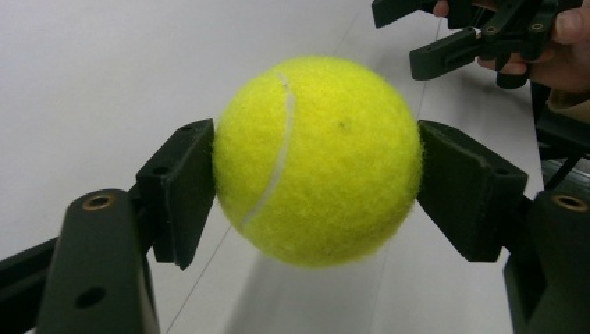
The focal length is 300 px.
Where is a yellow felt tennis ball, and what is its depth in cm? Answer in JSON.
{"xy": [317, 149], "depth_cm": 6.3}
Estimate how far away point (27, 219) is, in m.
0.16
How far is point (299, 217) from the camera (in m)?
0.07
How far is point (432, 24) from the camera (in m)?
0.38
